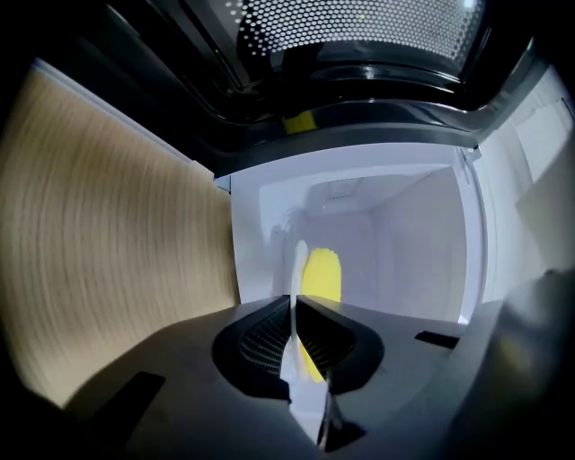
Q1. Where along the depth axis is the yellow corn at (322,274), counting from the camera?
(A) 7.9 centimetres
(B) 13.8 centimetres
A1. (B)

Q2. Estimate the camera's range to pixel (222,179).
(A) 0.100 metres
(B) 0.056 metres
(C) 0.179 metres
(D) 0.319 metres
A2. (A)

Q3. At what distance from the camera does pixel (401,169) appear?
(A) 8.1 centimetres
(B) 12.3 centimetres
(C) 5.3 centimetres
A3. (A)

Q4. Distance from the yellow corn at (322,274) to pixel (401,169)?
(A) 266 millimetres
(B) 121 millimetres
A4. (B)

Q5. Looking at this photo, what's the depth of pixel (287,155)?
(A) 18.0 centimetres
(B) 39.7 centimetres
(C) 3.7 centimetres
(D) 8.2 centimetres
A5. (D)

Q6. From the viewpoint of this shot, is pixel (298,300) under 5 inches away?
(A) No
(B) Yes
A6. (B)

